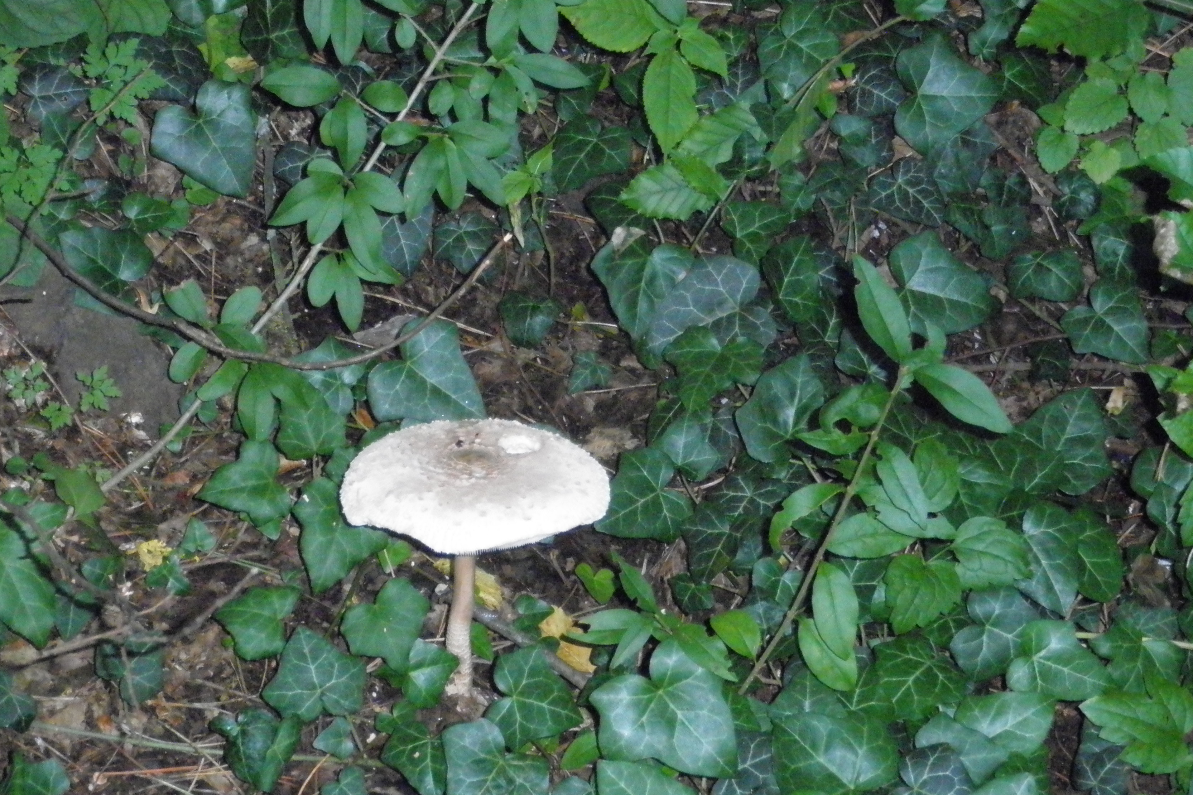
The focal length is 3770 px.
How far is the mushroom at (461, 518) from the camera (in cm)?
183.7
